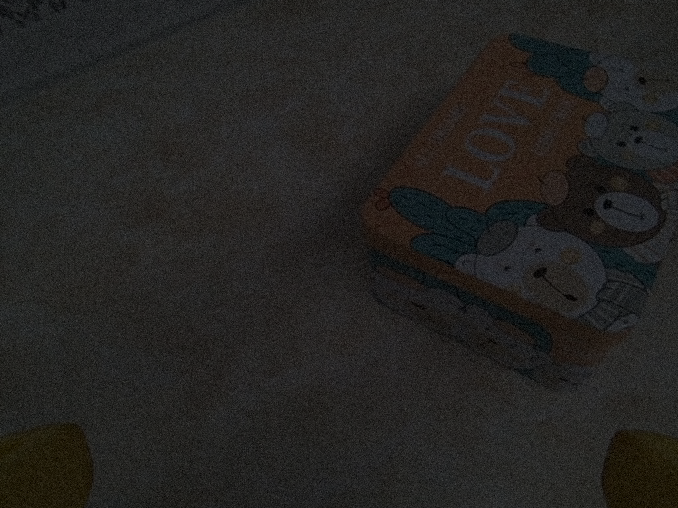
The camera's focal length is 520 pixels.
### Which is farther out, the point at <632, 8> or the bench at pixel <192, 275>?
The farther one is the point at <632, 8>.

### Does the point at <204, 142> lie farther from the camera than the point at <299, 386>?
Yep.

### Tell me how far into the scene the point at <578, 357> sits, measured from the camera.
The camera is 226 mm from the point at <578, 357>.

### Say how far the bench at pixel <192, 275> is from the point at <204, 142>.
It's about 124 mm.

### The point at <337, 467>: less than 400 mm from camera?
Yep.

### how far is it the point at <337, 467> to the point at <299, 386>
Approximately 48 mm.

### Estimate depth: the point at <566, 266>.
219 mm.

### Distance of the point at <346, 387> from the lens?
Approximately 275 mm.

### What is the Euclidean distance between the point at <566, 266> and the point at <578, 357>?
That's roughly 42 mm.

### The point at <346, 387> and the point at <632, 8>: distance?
It's about 411 mm.

